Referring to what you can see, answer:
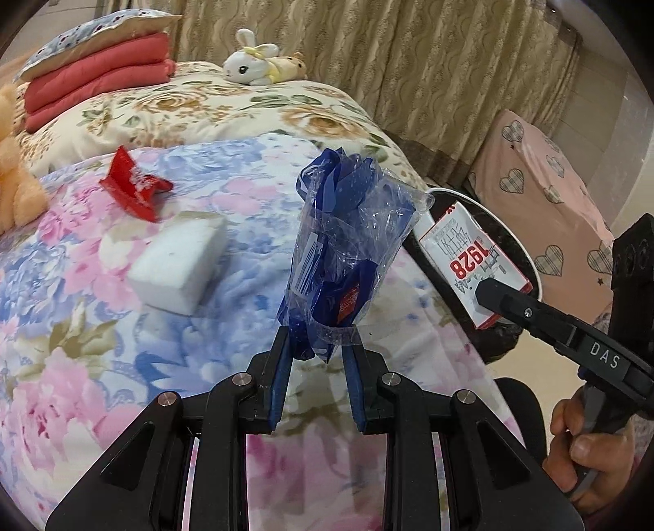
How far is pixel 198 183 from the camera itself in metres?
0.253

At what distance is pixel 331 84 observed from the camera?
3.742ft

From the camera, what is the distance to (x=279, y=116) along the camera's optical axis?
0.413 m

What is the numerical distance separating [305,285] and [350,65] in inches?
60.35

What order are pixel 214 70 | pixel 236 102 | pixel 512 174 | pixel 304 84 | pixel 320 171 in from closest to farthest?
pixel 320 171 → pixel 236 102 → pixel 304 84 → pixel 214 70 → pixel 512 174

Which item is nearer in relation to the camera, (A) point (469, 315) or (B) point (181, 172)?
(A) point (469, 315)

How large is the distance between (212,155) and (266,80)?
0.516 meters

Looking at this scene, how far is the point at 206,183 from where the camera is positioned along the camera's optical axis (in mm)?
255

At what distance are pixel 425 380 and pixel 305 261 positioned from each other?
0.131 m

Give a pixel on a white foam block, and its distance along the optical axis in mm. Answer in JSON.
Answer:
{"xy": [180, 266], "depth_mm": 138}

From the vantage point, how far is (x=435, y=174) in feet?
5.325

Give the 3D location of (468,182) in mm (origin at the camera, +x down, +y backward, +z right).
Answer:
(-670, -1612, 1192)

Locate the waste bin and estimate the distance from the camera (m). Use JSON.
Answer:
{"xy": [519, 249], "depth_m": 0.279}

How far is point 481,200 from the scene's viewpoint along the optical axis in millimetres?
1493

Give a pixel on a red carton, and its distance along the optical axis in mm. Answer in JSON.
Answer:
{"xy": [470, 266], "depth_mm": 148}

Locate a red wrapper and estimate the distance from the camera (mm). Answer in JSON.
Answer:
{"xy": [133, 192], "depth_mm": 179}

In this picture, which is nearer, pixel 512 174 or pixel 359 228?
pixel 359 228

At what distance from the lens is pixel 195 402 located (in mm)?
67

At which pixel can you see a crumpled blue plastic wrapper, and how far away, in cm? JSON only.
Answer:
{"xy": [348, 253], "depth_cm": 9.3}

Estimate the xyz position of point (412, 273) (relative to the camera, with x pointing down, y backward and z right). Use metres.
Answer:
(0.004, -0.224, 0.092)

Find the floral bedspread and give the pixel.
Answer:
(82, 327)

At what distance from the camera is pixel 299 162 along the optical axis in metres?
0.326
